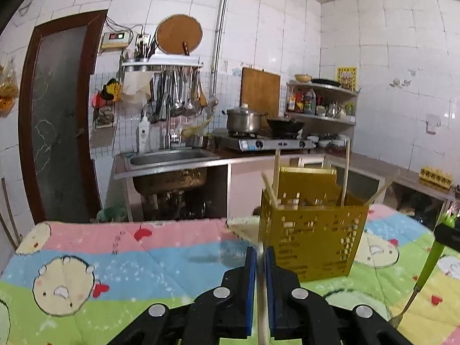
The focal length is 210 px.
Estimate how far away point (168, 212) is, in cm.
136.5
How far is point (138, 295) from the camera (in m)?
0.23
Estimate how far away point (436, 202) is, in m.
1.18
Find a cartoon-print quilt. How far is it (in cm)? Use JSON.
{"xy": [121, 274], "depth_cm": 26.2}
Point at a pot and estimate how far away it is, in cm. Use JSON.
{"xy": [242, 119], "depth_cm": 128.7}
